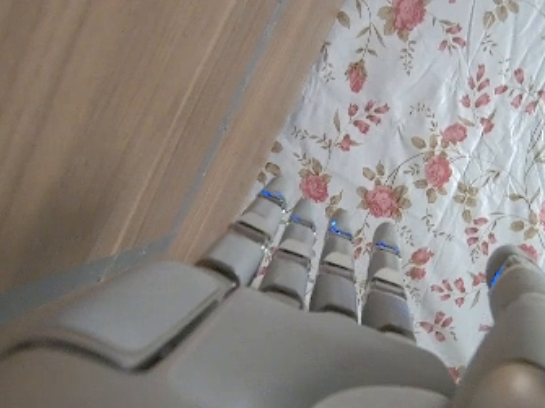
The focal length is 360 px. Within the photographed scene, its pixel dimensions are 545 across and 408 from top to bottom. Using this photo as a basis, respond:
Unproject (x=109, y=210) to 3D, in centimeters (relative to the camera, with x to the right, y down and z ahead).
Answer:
(-9.5, 0.5, 25.2)

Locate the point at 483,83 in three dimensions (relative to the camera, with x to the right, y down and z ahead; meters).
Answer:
(0.356, -0.190, 0.563)

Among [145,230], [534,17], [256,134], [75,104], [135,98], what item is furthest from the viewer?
[534,17]

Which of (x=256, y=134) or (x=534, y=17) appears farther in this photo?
(x=534, y=17)

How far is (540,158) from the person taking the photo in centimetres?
55.4

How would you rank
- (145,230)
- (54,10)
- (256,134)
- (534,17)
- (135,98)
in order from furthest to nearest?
1. (534,17)
2. (256,134)
3. (145,230)
4. (135,98)
5. (54,10)

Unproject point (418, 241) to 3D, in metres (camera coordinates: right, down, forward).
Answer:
(0.263, 0.061, 0.606)

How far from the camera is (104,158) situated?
0.22m

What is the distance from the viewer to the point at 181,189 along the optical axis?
342 mm

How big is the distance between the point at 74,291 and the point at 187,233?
16.4 centimetres

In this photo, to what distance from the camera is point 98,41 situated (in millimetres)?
177

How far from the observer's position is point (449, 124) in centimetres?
57.9

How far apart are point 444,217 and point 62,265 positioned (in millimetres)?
553

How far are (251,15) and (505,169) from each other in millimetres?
504

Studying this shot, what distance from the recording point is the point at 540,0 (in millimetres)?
535

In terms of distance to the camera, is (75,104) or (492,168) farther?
(492,168)

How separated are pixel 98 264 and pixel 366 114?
18.33 inches

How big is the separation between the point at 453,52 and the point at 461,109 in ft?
0.28

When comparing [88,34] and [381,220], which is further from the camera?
[381,220]

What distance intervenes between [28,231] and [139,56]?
92mm

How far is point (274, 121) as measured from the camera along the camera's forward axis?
52.5 centimetres

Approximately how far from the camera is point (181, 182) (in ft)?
1.10

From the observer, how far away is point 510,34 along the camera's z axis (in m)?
0.55
